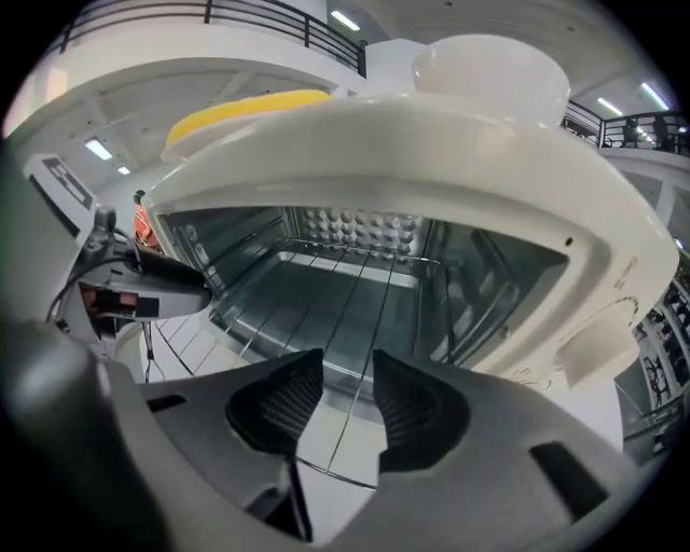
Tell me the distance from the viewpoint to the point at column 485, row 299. 0.076 m
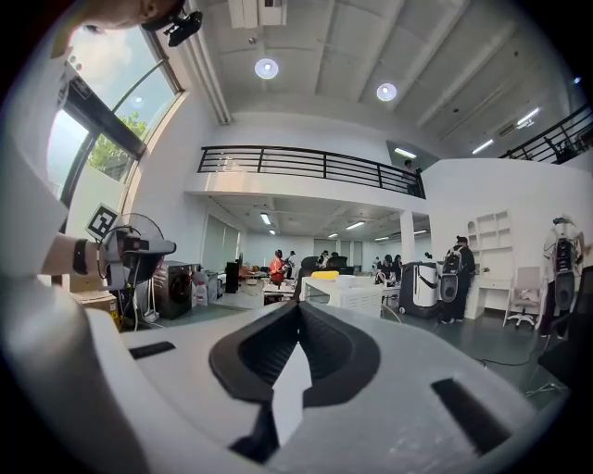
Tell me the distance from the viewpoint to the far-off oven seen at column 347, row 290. 0.549 m
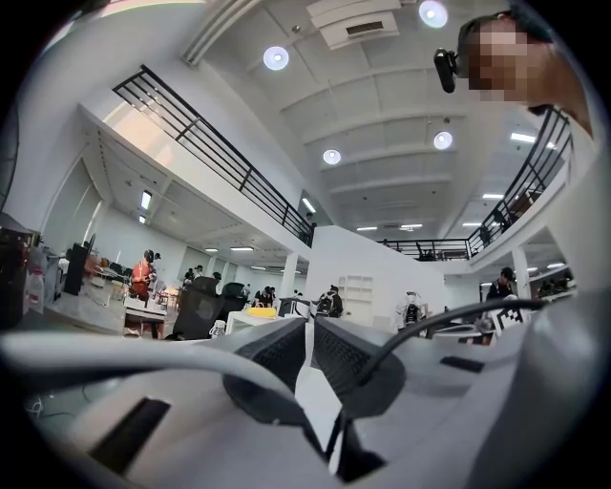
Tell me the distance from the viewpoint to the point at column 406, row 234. 5.333 m
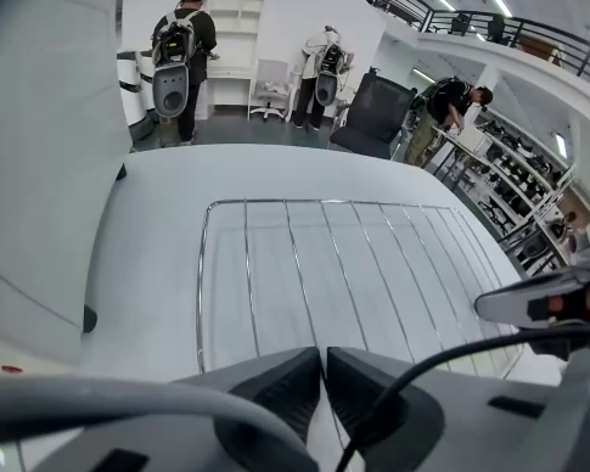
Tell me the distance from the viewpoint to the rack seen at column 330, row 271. 0.135 m
